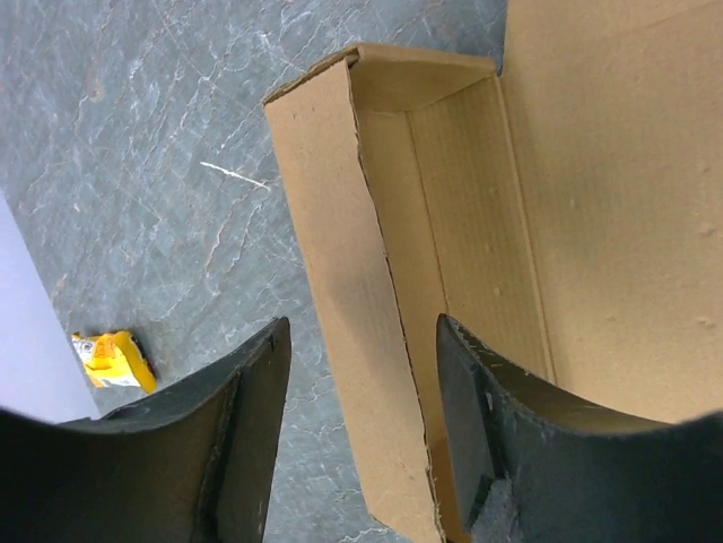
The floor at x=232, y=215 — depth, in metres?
Roughly 0.32 m

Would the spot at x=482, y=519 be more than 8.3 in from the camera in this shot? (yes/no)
No

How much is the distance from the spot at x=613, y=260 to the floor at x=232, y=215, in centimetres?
Roughly 24 cm

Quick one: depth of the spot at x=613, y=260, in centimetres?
Roughly 20 cm

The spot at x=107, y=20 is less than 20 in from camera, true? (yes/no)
Yes

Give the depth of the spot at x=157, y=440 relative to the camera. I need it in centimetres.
Roughly 6 cm

